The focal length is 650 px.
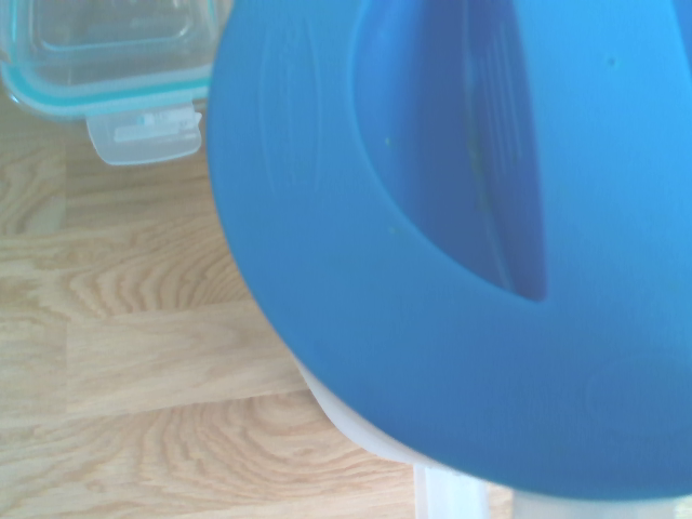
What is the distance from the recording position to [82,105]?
30.6 centimetres

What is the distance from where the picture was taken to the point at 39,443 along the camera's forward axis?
1.069 feet

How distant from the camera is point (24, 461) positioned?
32.3 centimetres

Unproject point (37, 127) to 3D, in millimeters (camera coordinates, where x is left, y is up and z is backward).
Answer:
(175, 71, -374)

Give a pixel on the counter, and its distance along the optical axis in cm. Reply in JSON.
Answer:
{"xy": [129, 368], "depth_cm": 33.8}

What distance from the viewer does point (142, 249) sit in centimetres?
35.6

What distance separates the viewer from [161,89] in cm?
31.8

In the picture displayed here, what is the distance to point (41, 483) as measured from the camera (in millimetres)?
320

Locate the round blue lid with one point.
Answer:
(454,248)

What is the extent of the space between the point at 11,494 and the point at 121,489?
5.3 centimetres

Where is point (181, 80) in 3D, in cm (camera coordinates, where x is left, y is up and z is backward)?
(8.1, 8.4, -32.2)

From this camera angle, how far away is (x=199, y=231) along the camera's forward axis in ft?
1.181

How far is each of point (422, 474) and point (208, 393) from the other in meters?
0.115

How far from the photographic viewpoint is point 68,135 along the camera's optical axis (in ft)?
1.224

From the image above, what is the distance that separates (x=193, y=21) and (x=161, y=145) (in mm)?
67

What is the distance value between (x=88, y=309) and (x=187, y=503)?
0.366 ft
